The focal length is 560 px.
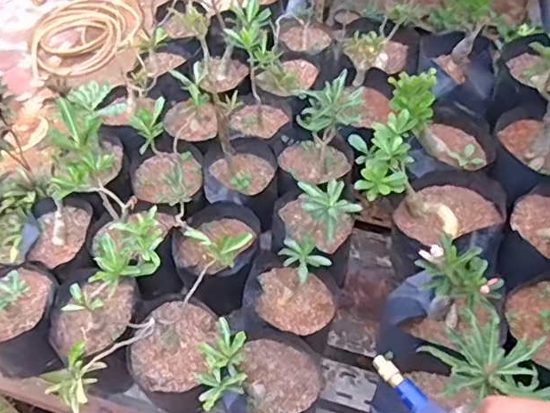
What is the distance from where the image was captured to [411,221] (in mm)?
1035

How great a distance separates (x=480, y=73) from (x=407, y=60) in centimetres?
16.1

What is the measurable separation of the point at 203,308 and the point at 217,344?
0.622 feet

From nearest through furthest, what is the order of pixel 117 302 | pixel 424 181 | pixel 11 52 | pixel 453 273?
pixel 453 273
pixel 117 302
pixel 424 181
pixel 11 52

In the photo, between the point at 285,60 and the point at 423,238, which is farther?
the point at 285,60

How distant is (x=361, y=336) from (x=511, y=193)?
14.88 inches

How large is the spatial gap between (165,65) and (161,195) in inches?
15.33

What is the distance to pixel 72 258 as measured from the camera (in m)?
0.996

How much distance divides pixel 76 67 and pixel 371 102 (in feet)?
5.423

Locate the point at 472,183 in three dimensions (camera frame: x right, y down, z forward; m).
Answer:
(0.369, -0.043, 1.065)

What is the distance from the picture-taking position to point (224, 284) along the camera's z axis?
104.6 cm

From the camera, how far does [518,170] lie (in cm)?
104.3

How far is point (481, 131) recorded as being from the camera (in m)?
1.156

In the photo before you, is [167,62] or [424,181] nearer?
[424,181]

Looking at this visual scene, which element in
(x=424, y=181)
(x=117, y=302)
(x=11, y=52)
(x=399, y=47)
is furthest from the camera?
(x=11, y=52)

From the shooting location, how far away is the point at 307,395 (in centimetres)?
86.5

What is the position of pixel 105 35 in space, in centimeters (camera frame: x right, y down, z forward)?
(-79.1, -79.9, 252.7)

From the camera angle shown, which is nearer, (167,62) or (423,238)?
(423,238)

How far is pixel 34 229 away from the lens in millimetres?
1038

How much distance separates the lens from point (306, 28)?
1379 millimetres

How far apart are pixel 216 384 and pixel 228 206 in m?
0.396

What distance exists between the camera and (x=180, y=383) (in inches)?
34.49

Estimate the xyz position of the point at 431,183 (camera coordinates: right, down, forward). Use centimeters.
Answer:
(29.9, -4.4, 108.4)
